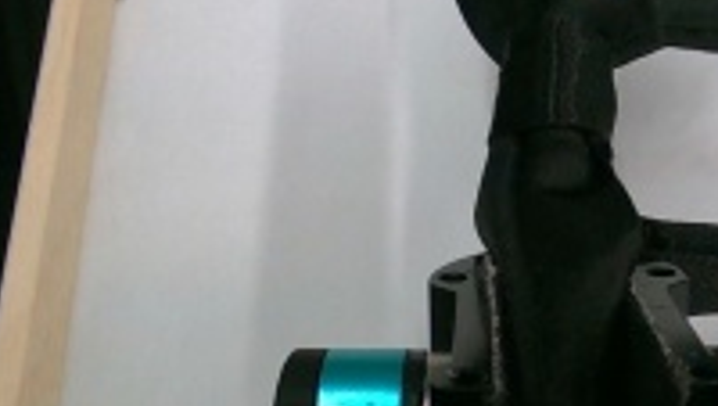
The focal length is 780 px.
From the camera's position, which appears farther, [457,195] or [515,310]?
[457,195]

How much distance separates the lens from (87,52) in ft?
0.57

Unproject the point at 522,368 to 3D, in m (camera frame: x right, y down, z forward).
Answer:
(0.017, 0.017, 0.080)

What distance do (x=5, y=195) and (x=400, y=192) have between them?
210mm

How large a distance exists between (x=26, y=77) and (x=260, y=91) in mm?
203

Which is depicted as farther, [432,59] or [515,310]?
[432,59]

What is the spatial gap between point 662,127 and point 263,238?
80 millimetres

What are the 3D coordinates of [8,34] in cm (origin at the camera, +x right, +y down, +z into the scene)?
(-13.5, -6.5, 33.8)

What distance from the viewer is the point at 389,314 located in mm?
140

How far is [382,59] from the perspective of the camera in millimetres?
164

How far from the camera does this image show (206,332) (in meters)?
0.14

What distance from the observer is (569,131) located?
0.09 m

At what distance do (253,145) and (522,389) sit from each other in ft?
0.30

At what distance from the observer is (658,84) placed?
15.5 centimetres

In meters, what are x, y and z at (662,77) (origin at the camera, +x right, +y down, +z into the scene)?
(0.062, -0.026, 0.155)

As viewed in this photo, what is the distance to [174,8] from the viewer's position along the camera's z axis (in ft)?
0.57

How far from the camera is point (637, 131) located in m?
0.15

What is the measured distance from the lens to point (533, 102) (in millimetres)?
90

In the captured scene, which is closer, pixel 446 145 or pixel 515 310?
pixel 515 310

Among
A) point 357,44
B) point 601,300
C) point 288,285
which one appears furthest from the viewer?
point 357,44

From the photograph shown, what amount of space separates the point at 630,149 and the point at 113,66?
105 mm

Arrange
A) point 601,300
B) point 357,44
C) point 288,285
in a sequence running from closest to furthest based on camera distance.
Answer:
point 601,300 → point 288,285 → point 357,44

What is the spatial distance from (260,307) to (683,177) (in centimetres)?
8.4
